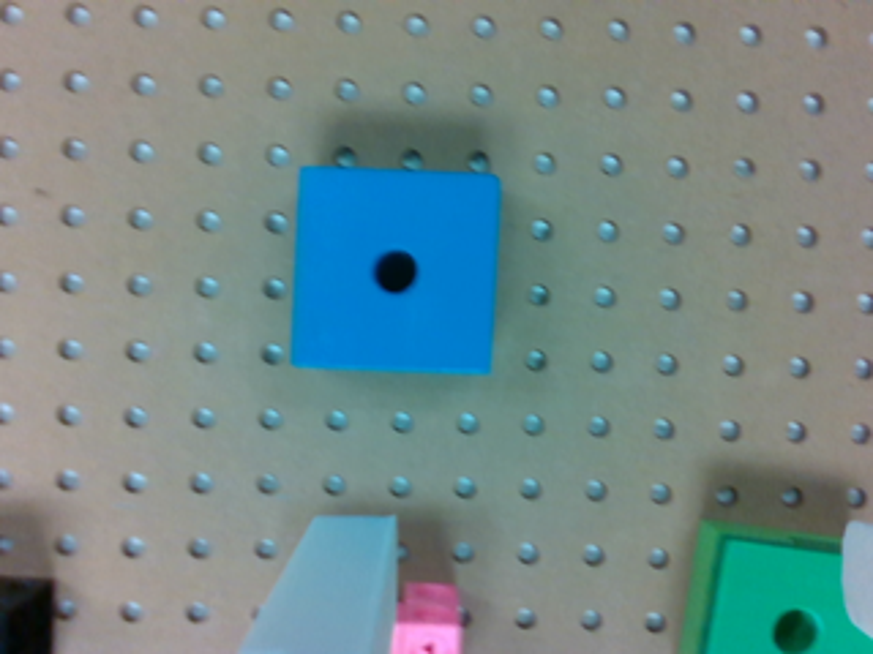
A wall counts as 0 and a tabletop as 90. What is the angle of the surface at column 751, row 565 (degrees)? approximately 89 degrees
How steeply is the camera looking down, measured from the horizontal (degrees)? approximately 87 degrees
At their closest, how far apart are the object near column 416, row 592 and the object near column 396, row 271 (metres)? approximately 0.08m
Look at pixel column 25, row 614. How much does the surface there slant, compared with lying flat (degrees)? approximately 86 degrees
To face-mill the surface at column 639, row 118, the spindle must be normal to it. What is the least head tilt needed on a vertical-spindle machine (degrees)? approximately 0 degrees
